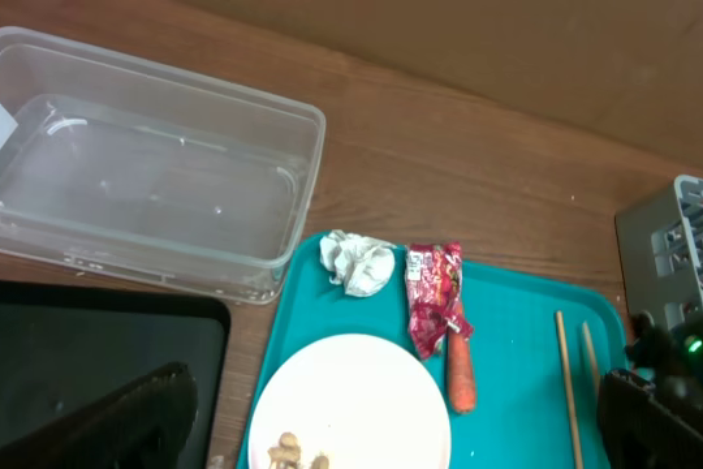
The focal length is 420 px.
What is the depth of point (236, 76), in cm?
56.7
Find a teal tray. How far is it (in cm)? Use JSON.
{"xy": [514, 434], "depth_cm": 44.4}
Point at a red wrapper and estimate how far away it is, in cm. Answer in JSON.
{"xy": [432, 259], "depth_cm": 47.7}
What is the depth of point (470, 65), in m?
0.63
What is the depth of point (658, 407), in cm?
7.5
